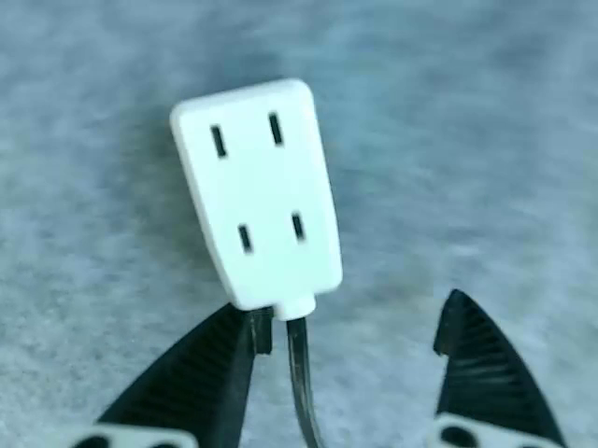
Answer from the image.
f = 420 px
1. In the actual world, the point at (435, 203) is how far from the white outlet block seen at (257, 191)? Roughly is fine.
49 mm.
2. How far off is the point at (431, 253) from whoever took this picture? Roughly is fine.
121 mm.
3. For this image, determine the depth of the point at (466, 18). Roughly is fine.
95 mm.
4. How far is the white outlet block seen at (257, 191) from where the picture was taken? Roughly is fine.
98 mm.
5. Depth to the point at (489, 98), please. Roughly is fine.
103 mm.
